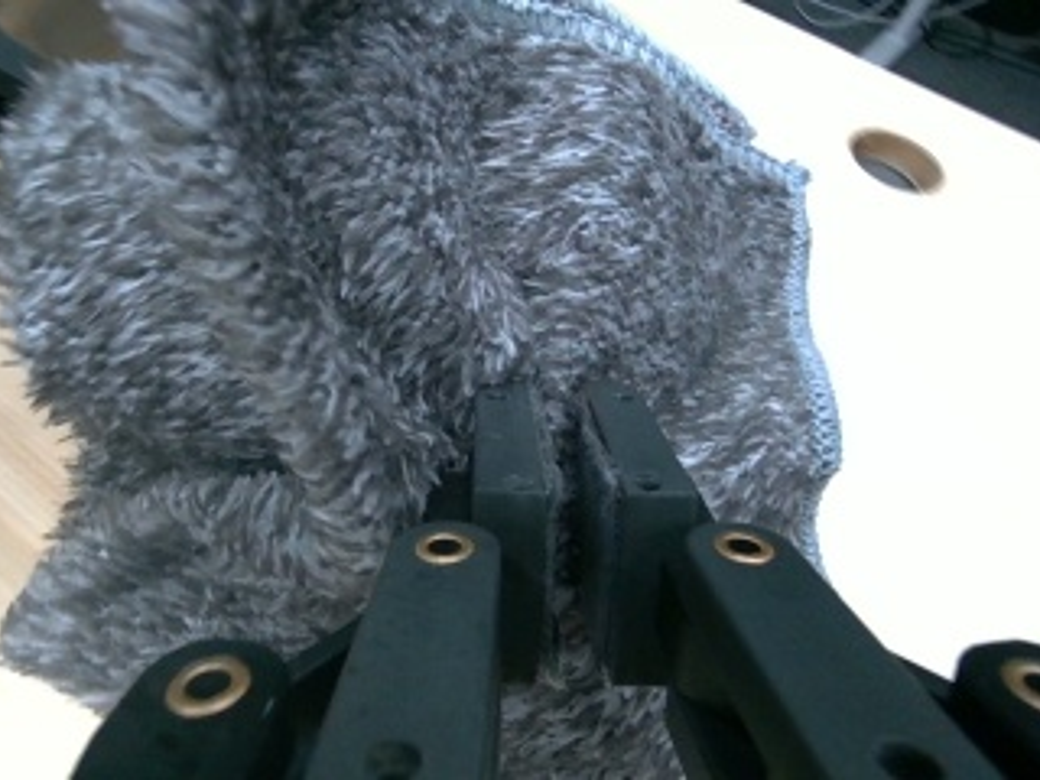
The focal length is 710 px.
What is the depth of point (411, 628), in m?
0.060
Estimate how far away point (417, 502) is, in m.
0.092
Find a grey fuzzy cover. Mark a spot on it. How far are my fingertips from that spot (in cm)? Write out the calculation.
Where the fingertips would meet: pixel (548, 430), depth ≈ 11.2 cm
Grey fuzzy cover: pixel (359, 209), depth ≈ 9.7 cm
Forward = object depth - fingertip depth = 9.7 - 11.2 = -1.5 cm
Right of the fingertips ≈ -2.7 cm
Down from the fingertips ≈ -3.1 cm
Total distance = √(forward² + right² + down²) = √((-1.5)² + (-2.7)² + (-3.1)²) = 4.4 cm
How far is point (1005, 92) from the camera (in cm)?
167.8
